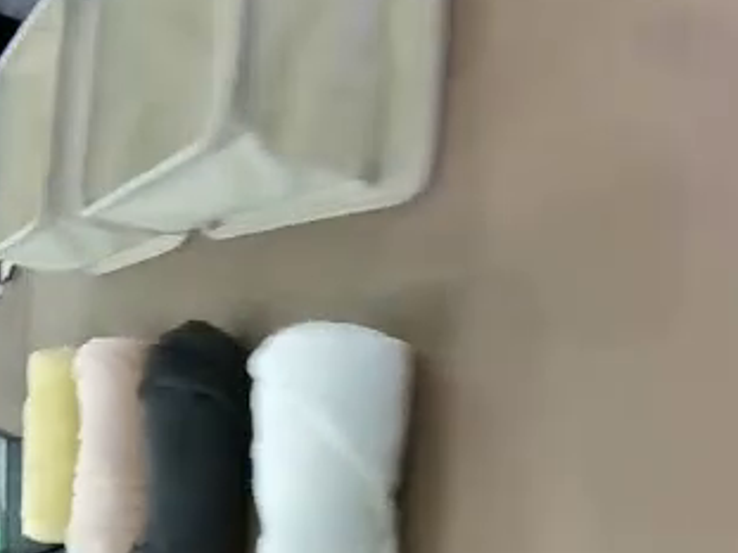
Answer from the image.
In terms of distance to the camera, which is greater: the surface at (601, 297) or the surface at (266, 366)?
Answer: The surface at (266, 366).
Can you measure the surface at (333, 426) to the surface at (433, 468), in m? A rough figure will do.
Answer: 0.06 meters.
Find the depth of the surface at (433, 468). Use m. A rough figure will do.
Answer: 0.45 meters.
What distance separates the surface at (537, 482) from the camera, in m? A rough figure will do.
Answer: 0.39 meters.
Please compute the straight-line distance between the surface at (240, 53) and the surface at (537, 482). Use m. A rough figure will do.
Answer: 0.25 meters.
How much distance separates the camera from the surface at (333, 426), in m? A rough figure will do.
Answer: 0.43 meters.
